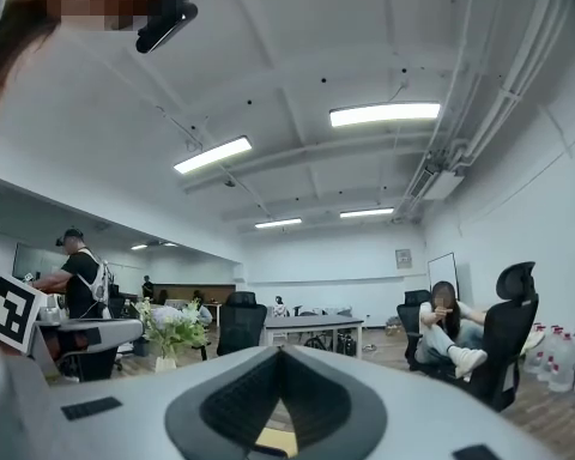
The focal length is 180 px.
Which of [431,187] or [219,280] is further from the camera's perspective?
[219,280]

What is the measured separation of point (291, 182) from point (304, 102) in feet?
5.810

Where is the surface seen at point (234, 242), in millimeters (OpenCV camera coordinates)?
(-1648, 368, 5446)

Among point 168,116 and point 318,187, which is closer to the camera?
point 168,116

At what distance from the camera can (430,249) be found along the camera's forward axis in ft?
12.986

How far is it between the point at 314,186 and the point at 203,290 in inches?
188.65

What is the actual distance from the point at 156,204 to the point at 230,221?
6.970 feet

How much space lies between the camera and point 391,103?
1.490m

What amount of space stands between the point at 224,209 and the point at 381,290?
4858 millimetres

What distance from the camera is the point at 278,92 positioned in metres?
2.206

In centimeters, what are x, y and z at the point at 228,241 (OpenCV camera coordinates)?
(-175.1, 31.3, 518.1)

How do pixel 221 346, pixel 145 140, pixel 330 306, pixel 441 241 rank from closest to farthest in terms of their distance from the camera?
pixel 221 346, pixel 145 140, pixel 441 241, pixel 330 306

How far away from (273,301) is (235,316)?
382.7cm

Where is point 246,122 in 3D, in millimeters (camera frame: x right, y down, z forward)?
(-620, -1679, 2631)

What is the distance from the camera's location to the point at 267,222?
444.1 centimetres

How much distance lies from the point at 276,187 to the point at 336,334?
3206 millimetres

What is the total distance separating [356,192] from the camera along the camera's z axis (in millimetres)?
4114

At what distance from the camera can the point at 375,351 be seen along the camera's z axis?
2.517 meters

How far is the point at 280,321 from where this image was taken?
208.2 centimetres

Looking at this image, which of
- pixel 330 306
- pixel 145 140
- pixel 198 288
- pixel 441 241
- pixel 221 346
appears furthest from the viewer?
pixel 198 288

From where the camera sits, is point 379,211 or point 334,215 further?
point 334,215

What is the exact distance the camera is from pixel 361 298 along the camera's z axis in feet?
14.842

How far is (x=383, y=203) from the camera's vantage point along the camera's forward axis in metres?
4.066
